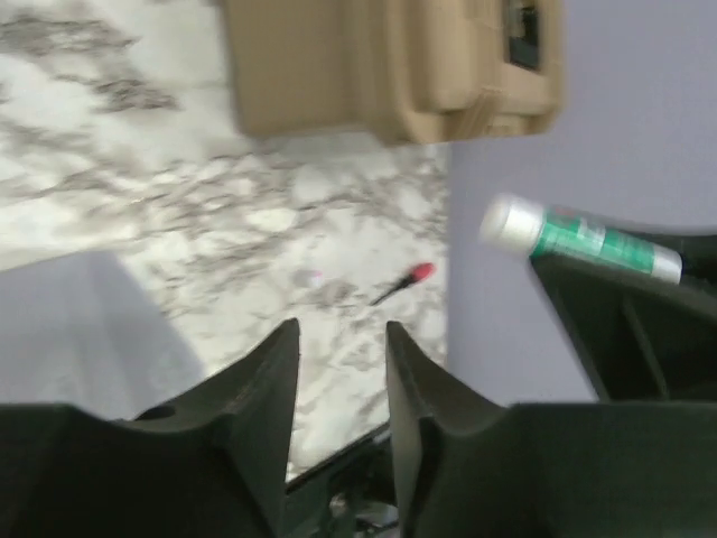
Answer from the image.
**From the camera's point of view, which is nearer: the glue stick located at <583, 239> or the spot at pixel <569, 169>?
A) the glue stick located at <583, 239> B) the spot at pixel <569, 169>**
A)

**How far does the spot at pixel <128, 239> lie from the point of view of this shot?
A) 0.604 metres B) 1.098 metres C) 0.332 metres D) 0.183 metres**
C)

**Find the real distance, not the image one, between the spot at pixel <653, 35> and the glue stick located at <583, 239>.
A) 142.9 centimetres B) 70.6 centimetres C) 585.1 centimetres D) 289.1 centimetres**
B)

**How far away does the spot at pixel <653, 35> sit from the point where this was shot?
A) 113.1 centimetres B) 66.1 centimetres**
B)

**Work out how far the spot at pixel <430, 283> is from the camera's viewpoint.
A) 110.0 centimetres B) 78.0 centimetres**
B)

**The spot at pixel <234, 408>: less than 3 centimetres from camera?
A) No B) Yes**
A)

